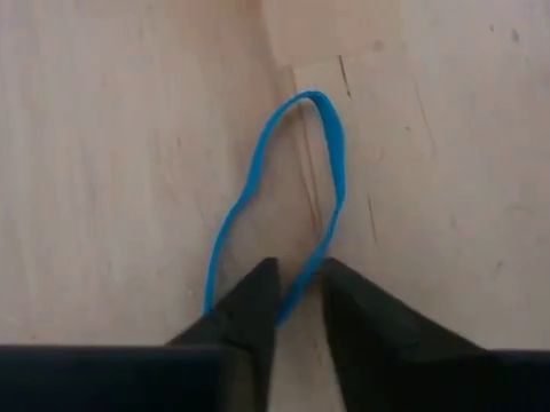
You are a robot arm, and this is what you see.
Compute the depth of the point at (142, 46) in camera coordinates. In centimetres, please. About 10.6 centimetres from the camera.
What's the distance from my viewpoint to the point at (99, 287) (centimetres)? Somewhere near 9.7 centimetres.
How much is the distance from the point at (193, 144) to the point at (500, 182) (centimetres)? Approximately 8.7 centimetres.
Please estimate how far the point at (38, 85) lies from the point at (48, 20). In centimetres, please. They're about 2.0 centimetres apart.
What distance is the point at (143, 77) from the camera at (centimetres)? Roughly 10.5 centimetres.
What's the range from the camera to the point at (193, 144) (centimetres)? 10.3 centimetres.
